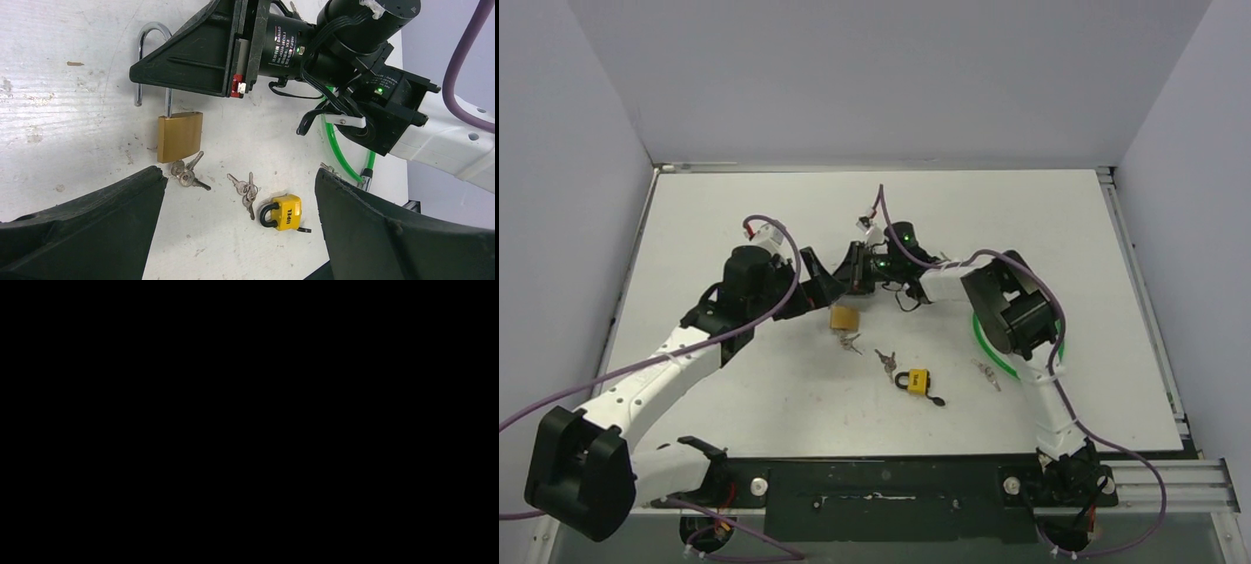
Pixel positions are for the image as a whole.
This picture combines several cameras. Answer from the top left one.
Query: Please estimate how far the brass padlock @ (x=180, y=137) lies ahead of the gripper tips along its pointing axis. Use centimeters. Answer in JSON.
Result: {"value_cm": 8.4}
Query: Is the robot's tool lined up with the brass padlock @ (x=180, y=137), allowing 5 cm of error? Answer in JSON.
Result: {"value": false}
